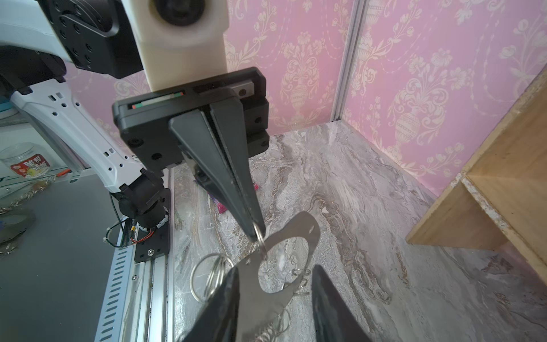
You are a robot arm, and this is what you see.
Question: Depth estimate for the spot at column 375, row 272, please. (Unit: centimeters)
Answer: 41.6 centimeters

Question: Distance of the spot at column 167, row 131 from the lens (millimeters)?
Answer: 121 millimeters

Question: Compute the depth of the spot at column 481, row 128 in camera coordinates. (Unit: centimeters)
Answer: 45.4 centimeters

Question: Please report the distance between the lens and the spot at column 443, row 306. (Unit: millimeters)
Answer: 372 millimeters

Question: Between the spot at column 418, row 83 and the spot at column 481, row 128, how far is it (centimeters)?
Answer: 19.3 centimeters

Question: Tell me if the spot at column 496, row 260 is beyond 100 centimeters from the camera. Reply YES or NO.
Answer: NO

